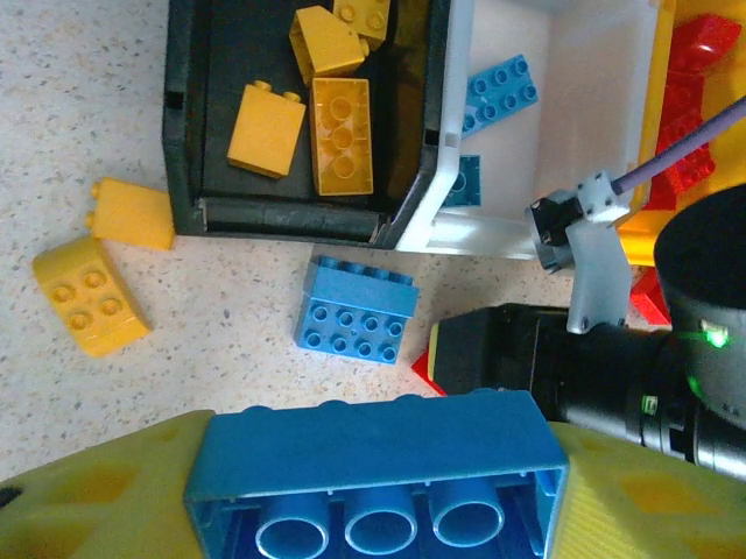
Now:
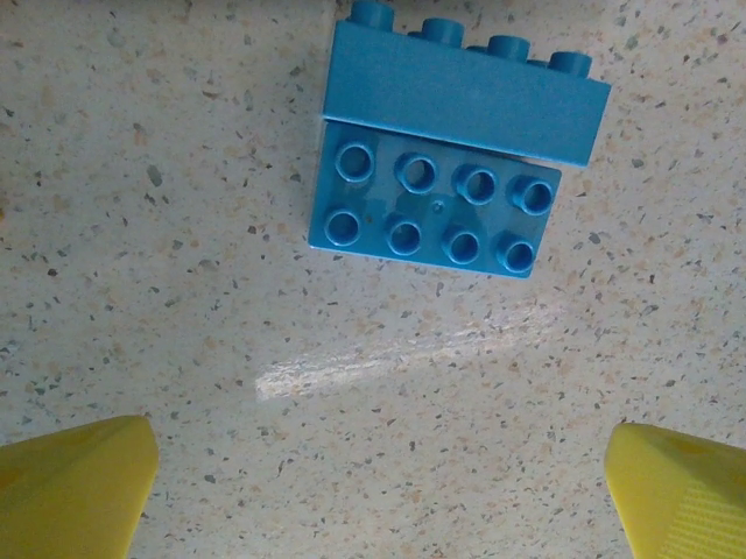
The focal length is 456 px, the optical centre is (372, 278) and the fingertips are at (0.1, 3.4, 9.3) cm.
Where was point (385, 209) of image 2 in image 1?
[331, 332]
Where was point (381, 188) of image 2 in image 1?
[330, 324]
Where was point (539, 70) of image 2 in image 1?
[392, 283]
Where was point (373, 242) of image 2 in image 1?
[326, 346]
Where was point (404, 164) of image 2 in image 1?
[340, 314]
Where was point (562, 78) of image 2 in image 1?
[400, 287]
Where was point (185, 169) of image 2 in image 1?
[240, 311]
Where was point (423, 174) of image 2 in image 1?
[348, 319]
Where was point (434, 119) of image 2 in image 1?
[352, 299]
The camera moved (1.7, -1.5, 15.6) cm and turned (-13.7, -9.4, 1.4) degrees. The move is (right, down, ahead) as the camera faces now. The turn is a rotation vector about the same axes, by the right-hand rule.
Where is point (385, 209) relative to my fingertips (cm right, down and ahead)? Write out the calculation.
Same point in image 1: (331, 332)
Lens distortion: small
With the camera's turn undone = (331, 332) rotated by (13.7, 9.4, -1.4) degrees = (406, 222)
Disparity in x = 406 - 385 = 21 px
Pixels from centre = 406 - 372 = 34 px
Depth = (focal length * move right - pixels from centre * move ahead) / disparity = (456 * 1.7 - 34 * 15.6) / 21 = (775.2 - 530.4) / 21 = 244.8 / 21 = 11.7 cm
Right of the camera = (x - centre x) * depth / focal length = (385 - 372) * 11.7 / 456 = 0.3 cm
Down from the camera = (y - centre y) * depth / focal length = (209 - 278) * 11.7 / 456 = -1.8 cm
From the fingertips = (right, down, depth) - fingertips = (0.3, -1.8, 11.7) - (0.1, 3.4, 9.3) = (0.2, -5.2, 2.4) cm
Between the fingers? no
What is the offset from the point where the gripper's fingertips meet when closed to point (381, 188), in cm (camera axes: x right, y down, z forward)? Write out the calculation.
Same point in image 1: (330, 324)
Lens distortion: small, but there's too little parallax to triangulate reliably
Depth by eye: about 11.4 cm
Right of the camera = (x - centre x) * depth / focal length = (381 - 372) * 11.4 / 456 = 0.2 cm
Down from the camera = (y - centre y) * depth / focal length = (188 - 278) * 11.4 / 456 = -2.2 cm
From the fingertips = (right, down, depth) - fingertips = (0.2, -2.2, 11.4) - (0.1, 3.4, 9.3) = (0.1, -5.6, 2.1) cm
Between the fingers? no
